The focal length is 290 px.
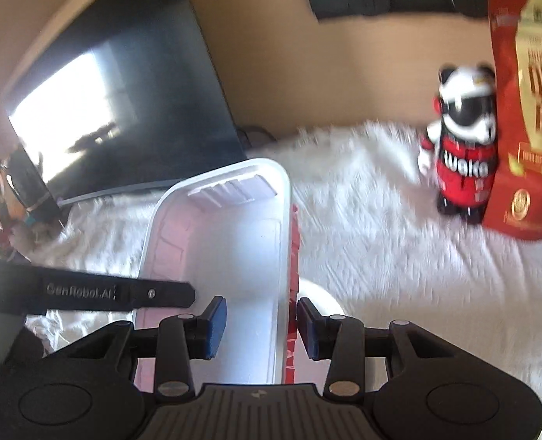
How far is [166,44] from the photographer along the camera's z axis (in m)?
0.351

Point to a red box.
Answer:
(528, 128)

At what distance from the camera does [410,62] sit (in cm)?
36.2

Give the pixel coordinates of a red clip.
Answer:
[293,245]

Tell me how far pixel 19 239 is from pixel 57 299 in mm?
1051

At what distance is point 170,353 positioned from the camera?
6.8cm

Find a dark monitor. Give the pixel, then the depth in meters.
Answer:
[120,101], 0.452 meters

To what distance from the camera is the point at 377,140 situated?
0.457 m

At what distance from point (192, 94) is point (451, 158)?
383 mm

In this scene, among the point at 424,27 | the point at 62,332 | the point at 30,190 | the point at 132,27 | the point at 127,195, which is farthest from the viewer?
the point at 30,190

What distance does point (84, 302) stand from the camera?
134mm

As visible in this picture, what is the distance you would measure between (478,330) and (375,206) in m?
0.251

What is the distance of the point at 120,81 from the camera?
42.1 centimetres

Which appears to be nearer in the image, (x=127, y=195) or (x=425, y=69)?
(x=425, y=69)

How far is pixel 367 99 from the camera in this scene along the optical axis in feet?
1.447

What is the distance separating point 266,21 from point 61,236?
0.800 meters

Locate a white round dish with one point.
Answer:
[320, 295]

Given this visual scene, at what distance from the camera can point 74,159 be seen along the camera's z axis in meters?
0.615

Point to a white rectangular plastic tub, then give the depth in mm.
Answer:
(232,245), 189 mm

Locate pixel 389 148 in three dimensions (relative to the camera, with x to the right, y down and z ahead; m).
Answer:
(0.201, -0.122, 0.454)

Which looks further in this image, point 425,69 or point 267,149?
point 267,149

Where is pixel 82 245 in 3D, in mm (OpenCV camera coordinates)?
(-478, 61, 622)
